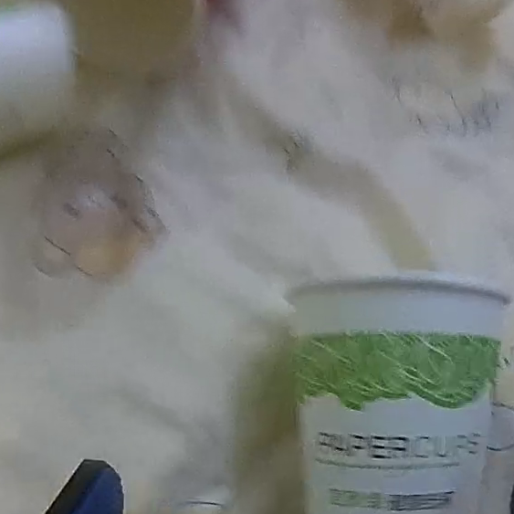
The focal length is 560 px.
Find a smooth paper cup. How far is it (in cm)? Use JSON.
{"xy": [396, 421], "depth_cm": 14.8}
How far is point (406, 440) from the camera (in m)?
0.148
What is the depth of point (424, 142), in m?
0.255
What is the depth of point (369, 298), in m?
0.150
